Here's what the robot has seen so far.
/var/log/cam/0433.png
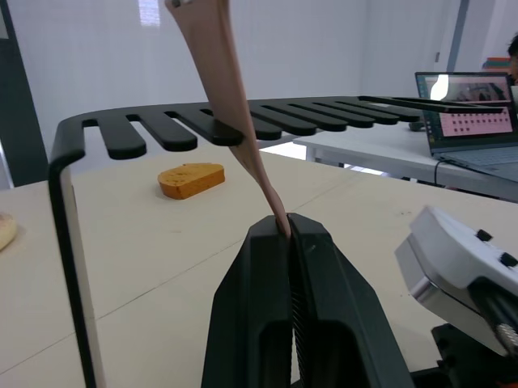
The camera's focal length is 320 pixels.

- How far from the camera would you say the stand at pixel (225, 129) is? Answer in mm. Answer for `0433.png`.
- Depth: 75 mm.
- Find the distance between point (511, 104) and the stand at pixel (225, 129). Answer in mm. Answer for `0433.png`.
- Around 1075 mm, point to point.
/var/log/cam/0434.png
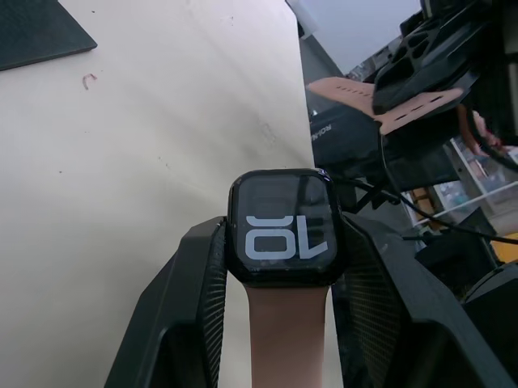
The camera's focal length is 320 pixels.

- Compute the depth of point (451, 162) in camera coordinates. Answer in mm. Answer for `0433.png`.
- Maybe 748 mm.
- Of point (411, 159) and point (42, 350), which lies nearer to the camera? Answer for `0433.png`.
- Pretty sure it's point (42, 350).
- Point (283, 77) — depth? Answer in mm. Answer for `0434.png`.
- Depth: 359 mm.
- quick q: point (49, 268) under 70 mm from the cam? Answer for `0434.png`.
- no
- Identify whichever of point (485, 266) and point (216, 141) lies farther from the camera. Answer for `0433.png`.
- The farther one is point (485, 266).
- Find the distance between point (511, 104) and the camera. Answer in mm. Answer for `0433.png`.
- Roughly 853 mm.
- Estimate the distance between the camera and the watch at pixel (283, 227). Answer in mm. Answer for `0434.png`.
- I'd say 92 mm.
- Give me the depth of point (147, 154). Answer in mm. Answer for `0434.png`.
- 154 mm or so.
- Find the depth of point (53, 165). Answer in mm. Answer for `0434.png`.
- 117 mm, roughly.
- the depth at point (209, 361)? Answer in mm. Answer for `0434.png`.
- It's 65 mm away.
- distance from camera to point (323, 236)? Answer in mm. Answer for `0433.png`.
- Its depth is about 77 mm.
